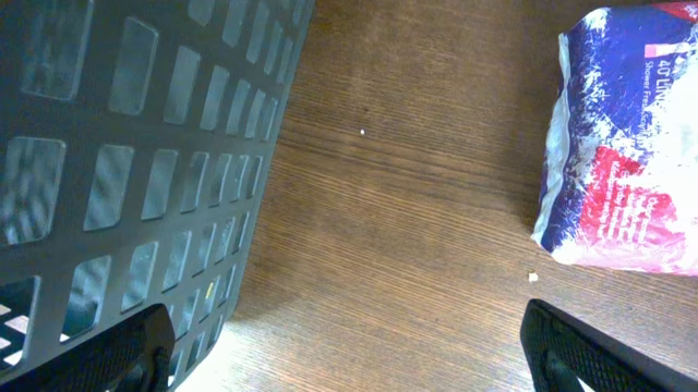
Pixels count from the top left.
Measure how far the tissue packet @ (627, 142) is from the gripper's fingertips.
16.6 cm
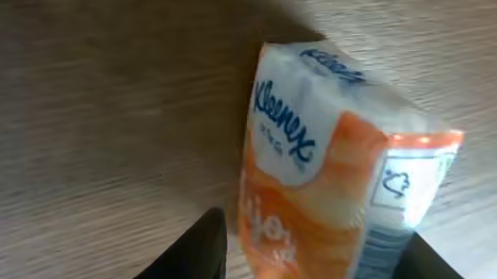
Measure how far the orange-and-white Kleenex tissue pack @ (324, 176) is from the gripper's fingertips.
3.2 cm
